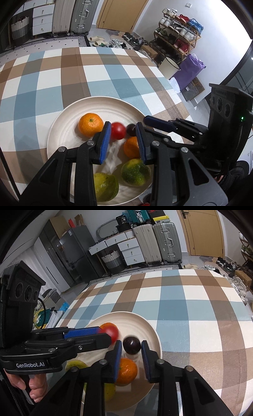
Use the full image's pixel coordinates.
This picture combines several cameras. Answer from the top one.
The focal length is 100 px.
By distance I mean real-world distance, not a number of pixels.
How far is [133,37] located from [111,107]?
1888 millimetres

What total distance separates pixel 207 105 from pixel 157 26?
191.7 cm

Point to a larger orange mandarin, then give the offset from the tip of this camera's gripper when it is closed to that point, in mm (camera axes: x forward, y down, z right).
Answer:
(90, 124), offset (5, 3, -49)

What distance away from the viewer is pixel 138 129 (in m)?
0.107

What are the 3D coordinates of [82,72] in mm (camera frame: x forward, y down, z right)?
(235, -73, -111)

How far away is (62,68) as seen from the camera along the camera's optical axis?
0.214m

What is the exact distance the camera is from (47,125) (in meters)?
0.133

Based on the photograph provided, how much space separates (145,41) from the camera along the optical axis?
5.236ft

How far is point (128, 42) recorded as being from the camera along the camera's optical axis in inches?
60.66

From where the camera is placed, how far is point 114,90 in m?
0.240

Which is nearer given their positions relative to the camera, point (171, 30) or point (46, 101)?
point (46, 101)

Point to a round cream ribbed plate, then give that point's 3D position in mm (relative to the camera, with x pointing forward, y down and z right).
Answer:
(94, 99), at (174, -1, -54)

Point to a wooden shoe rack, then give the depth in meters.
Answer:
(176, 31), 0.957 meters

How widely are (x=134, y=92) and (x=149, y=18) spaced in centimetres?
225.1

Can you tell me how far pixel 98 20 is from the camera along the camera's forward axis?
57.79 inches

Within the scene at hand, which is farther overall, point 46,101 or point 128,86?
point 128,86

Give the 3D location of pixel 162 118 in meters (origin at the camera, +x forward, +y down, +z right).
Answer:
(0.249, 0.054, 0.106)

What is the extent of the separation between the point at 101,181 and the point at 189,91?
1.518 metres

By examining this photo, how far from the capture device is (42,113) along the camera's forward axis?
0.139 meters

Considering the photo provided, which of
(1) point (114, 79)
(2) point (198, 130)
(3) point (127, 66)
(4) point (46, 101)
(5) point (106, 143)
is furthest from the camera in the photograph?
(3) point (127, 66)

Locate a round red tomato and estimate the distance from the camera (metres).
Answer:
[117, 130], 0.149 metres

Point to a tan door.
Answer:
[119,14]
